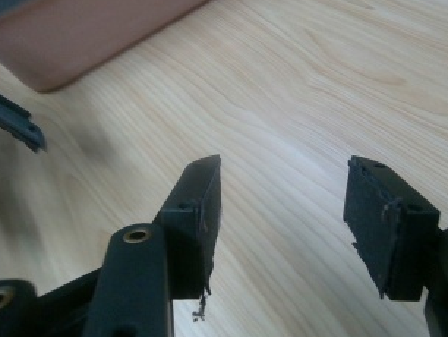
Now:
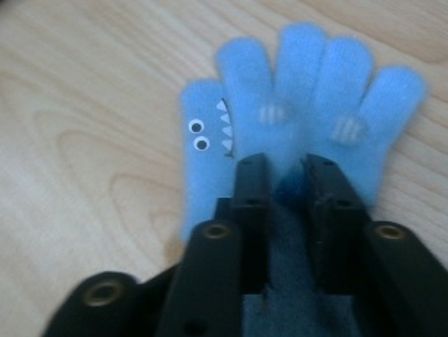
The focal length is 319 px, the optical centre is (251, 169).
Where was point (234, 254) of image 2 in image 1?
on the gripper
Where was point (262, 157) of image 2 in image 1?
moved
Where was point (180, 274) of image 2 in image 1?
on the gripper
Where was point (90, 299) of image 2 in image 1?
on the gripper
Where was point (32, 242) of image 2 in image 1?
out of view
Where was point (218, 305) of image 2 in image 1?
on the gripper
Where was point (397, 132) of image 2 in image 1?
out of view
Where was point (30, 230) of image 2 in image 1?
out of view
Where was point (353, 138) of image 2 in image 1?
out of view
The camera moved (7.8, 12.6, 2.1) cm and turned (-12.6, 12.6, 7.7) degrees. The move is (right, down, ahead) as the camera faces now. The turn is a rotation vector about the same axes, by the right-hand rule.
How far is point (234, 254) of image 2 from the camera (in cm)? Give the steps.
Match in image 1: it moves with the camera, so can't triangulate
Depth ≈ 6.5 cm
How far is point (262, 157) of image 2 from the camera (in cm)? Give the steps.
Match in image 1: it moved, so can't triangulate
Depth ≈ 9.5 cm
